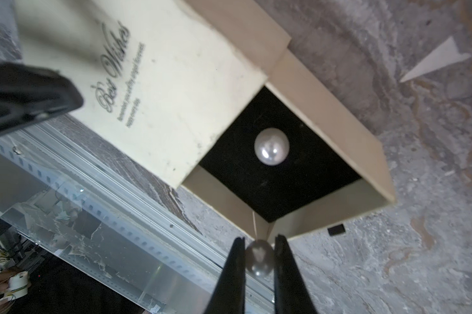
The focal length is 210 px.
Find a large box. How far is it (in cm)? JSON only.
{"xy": [134, 16], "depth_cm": 6.3}
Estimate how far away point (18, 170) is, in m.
0.26
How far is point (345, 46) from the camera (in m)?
0.08
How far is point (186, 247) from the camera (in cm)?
24.7
